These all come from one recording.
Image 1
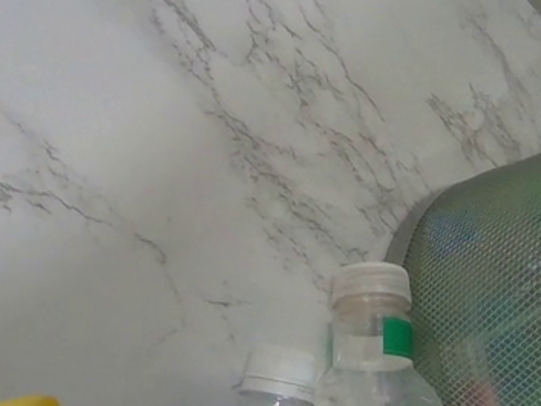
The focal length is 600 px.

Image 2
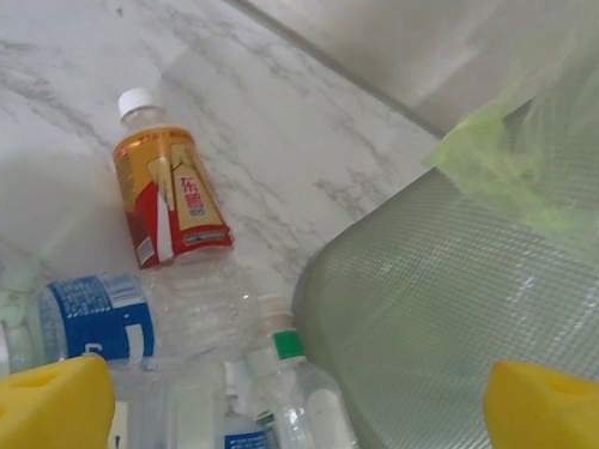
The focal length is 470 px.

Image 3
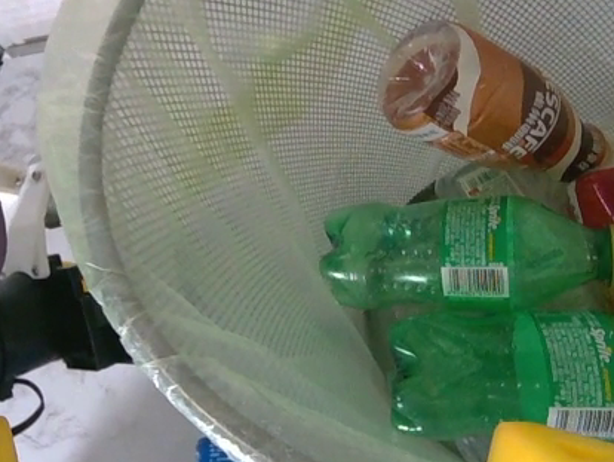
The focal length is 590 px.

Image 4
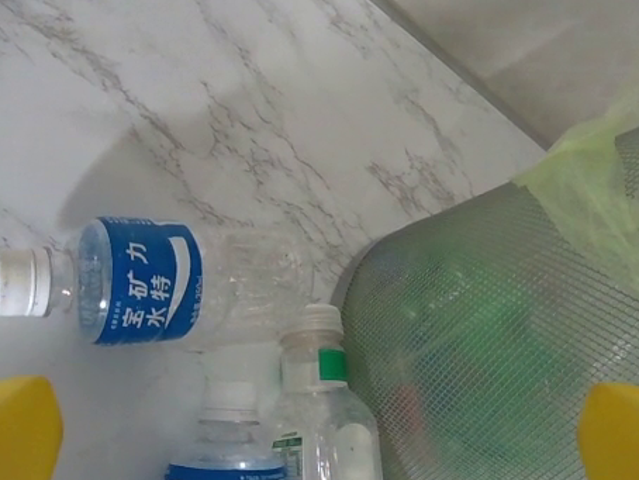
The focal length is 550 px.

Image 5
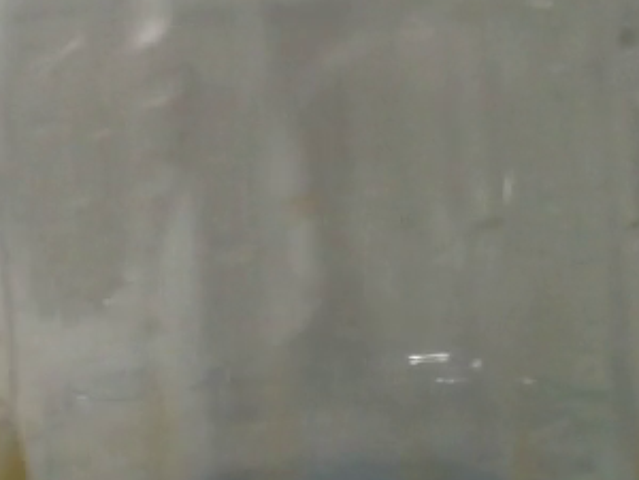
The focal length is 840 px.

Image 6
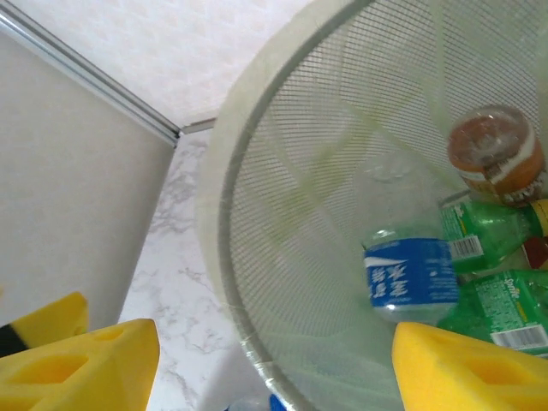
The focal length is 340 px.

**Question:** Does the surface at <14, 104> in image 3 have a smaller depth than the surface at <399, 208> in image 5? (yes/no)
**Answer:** no

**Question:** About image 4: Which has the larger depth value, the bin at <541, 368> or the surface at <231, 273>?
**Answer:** surface at <231, 273>

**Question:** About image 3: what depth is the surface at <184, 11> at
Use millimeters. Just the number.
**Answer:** 223

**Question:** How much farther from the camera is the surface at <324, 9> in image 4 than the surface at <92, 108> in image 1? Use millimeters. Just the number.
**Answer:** 200

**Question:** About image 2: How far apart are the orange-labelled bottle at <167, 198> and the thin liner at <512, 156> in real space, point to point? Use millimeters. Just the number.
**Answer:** 199

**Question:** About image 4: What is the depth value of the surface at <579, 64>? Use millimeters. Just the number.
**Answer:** 580

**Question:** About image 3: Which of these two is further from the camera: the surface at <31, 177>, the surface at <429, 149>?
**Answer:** surface at <429, 149>

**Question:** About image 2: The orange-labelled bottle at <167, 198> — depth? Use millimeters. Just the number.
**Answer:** 296

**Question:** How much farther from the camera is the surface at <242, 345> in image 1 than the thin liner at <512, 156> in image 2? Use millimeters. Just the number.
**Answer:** 62

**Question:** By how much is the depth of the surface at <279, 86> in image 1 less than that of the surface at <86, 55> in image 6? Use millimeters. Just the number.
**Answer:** 344

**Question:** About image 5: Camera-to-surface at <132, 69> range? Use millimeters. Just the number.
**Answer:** 89

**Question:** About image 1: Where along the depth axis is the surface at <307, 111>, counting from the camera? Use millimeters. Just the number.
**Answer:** 341

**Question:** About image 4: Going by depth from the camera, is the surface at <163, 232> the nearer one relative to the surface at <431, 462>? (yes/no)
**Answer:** yes

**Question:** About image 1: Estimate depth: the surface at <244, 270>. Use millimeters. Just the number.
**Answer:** 296

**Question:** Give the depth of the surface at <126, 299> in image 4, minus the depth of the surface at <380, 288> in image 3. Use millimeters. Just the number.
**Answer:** -57

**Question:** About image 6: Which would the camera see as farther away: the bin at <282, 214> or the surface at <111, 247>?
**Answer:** surface at <111, 247>

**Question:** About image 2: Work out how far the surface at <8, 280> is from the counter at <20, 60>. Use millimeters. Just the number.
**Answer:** 165

